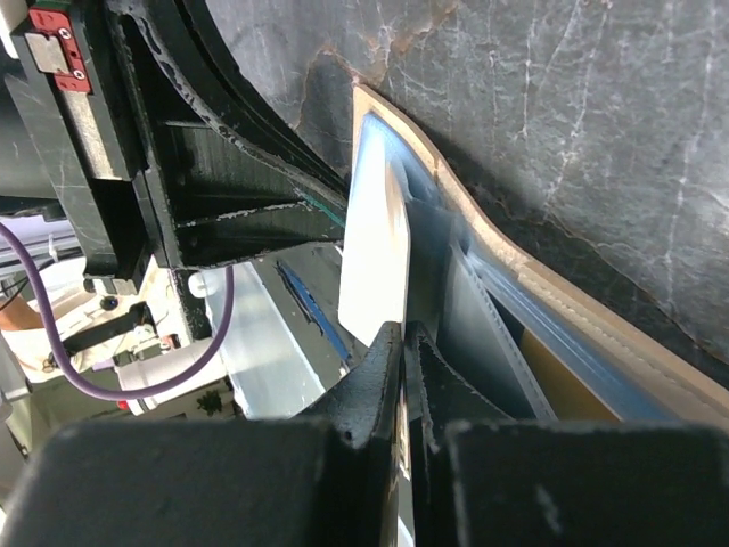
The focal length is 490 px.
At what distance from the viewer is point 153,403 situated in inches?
34.11

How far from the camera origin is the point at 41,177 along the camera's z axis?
164 mm

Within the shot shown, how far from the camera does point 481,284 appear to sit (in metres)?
0.126

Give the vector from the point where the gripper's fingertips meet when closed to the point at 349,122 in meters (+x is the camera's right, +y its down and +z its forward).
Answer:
(-0.018, -0.075, 0.039)

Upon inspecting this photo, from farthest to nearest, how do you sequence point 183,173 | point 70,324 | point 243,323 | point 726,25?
point 70,324, point 243,323, point 183,173, point 726,25

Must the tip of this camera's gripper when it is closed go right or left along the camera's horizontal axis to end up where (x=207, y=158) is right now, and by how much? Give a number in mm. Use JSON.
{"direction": "left", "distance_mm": 67}

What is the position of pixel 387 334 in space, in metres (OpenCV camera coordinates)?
(0.006, 0.016, 0.128)

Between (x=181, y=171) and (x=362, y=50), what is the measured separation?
0.076m

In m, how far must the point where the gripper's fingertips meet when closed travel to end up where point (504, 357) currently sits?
0.034

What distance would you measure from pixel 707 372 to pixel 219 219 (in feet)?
0.528

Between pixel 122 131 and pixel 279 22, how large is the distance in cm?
11.1

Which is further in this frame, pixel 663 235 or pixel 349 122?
pixel 349 122

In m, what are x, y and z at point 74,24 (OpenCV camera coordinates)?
(-0.068, -0.059, 0.123)

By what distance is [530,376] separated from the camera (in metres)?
0.118

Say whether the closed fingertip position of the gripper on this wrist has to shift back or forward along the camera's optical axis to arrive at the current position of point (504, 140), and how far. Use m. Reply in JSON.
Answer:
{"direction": "back", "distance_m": 0.035}

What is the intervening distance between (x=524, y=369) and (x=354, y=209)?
90mm

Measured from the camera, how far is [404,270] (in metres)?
0.143

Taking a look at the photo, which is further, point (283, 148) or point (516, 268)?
point (283, 148)

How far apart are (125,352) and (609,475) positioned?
1504mm

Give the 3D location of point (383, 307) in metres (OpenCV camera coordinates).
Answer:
(0.007, 0.012, 0.174)

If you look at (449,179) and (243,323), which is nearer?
(449,179)

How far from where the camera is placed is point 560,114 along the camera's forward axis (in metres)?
0.097

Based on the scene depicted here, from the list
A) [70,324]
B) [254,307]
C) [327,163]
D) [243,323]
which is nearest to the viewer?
[327,163]

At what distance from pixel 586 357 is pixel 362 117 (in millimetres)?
108

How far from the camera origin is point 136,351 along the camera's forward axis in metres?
1.352

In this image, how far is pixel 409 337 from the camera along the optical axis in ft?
0.416

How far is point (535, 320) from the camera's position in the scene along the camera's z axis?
11.1 centimetres
